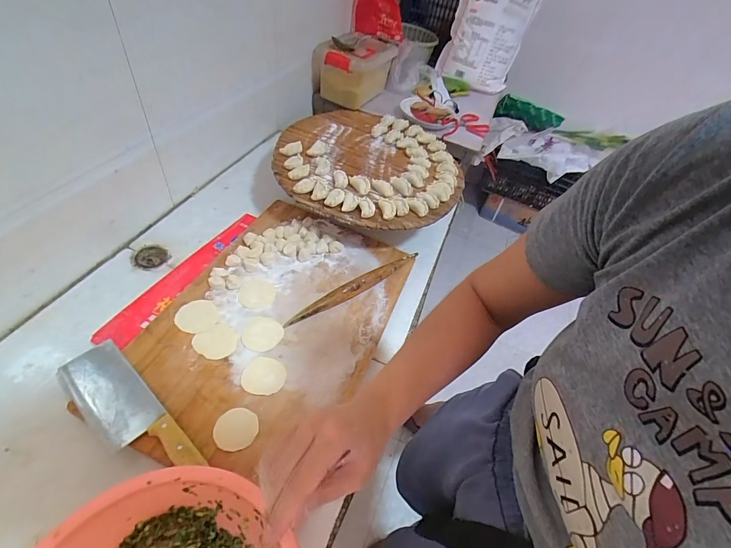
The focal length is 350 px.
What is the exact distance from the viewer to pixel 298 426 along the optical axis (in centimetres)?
27.9

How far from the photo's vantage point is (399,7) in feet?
4.080

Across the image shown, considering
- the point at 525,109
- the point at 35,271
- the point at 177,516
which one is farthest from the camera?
the point at 525,109

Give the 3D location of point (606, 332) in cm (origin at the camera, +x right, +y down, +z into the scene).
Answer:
(16.2, 3.9, 23.7)

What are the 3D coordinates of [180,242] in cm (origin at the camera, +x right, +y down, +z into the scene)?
(-40.7, -6.9, 77.5)

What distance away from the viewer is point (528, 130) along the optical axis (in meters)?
1.757

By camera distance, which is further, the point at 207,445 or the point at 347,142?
the point at 347,142

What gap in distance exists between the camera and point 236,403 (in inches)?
21.48

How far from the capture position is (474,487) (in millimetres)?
400

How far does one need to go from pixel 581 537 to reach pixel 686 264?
0.187 m

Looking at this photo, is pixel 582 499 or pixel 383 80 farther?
pixel 383 80

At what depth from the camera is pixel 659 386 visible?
0.196 metres

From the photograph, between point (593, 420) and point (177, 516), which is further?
point (177, 516)

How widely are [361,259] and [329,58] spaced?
672mm

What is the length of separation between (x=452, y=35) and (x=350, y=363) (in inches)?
50.60

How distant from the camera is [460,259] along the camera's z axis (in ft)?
6.564

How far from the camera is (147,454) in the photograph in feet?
1.609

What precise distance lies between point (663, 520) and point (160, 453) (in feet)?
1.801

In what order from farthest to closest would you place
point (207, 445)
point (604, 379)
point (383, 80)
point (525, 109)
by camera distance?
point (525, 109)
point (383, 80)
point (207, 445)
point (604, 379)

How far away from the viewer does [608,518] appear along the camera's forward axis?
0.708 feet

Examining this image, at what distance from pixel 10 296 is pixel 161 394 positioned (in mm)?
321

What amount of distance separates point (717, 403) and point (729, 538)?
0.198 ft

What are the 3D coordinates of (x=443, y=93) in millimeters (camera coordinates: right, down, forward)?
(291, -669, 1306)
